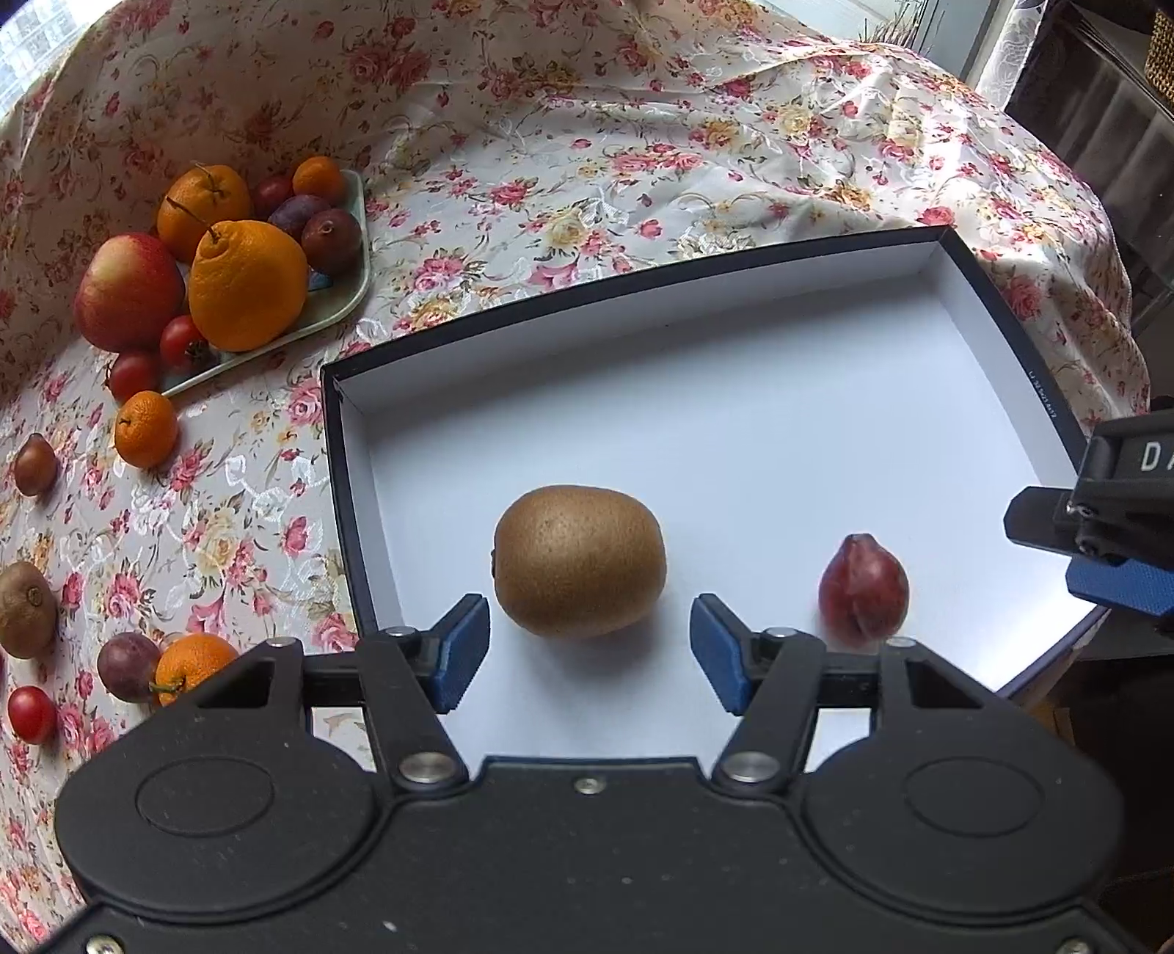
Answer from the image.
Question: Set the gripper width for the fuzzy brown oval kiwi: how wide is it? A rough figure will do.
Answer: 54 millimeters

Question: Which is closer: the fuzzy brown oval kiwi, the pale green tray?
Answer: the fuzzy brown oval kiwi

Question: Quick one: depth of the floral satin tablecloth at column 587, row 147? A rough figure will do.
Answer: 321 millimeters

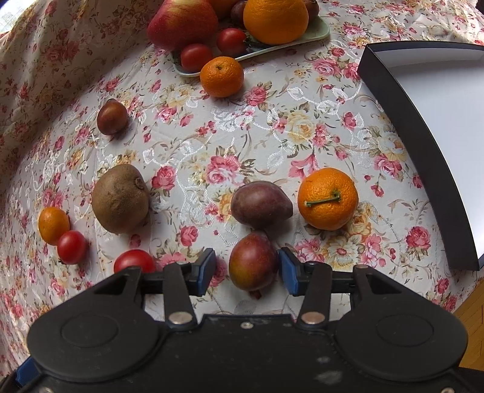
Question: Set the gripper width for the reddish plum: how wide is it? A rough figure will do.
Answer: 32 millimeters

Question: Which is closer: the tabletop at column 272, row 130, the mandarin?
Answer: the mandarin

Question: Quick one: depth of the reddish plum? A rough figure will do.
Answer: 121 millimeters

